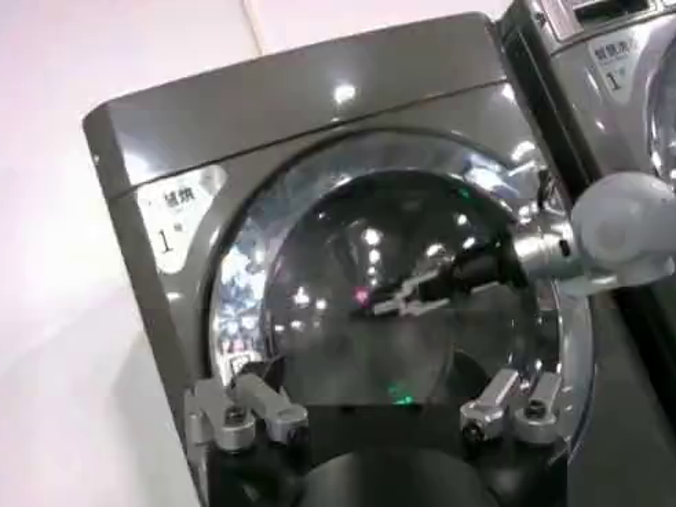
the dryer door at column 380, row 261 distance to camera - 64 cm
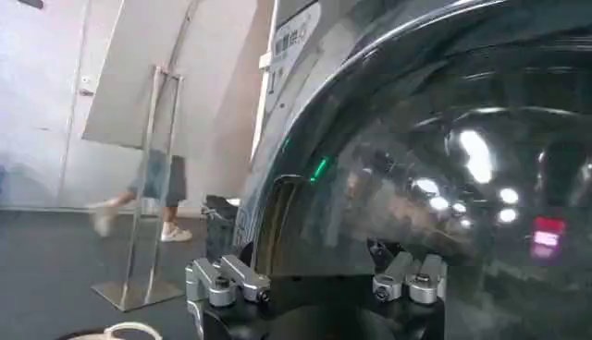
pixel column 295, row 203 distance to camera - 36 cm
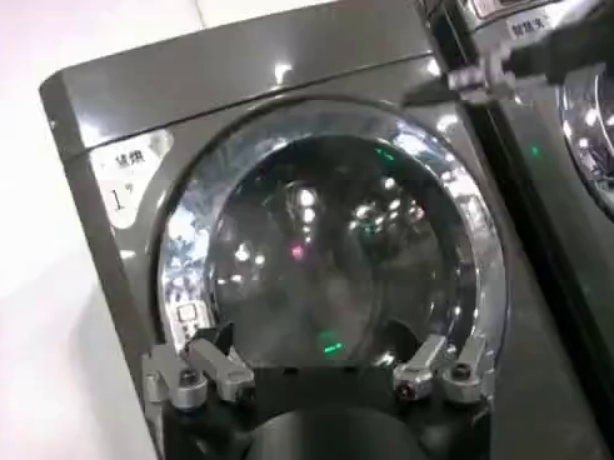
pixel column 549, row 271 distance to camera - 75 cm
